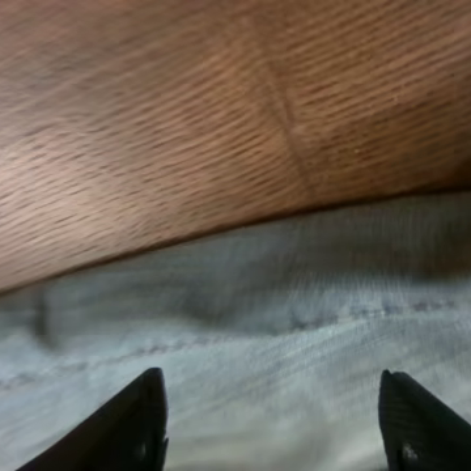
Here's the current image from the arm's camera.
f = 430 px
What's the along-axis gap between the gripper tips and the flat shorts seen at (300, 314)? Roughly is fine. About 4 centimeters.
